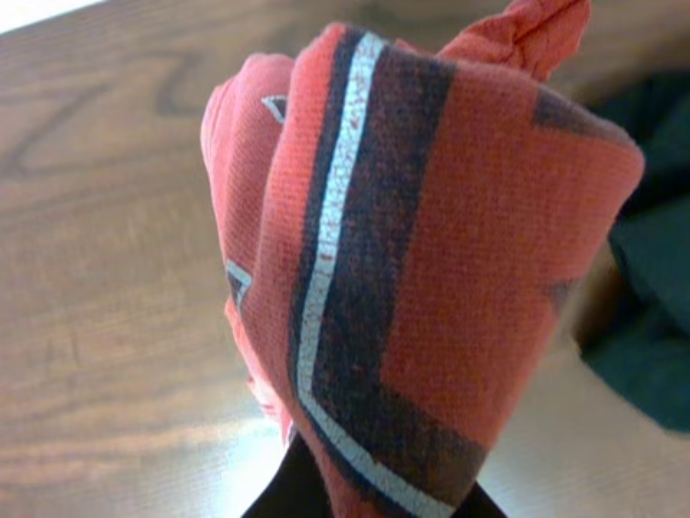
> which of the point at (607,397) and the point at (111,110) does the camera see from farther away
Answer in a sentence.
That's the point at (111,110).
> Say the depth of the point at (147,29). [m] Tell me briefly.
0.363 metres.
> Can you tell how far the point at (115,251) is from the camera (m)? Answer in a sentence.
It's 0.365 metres away.
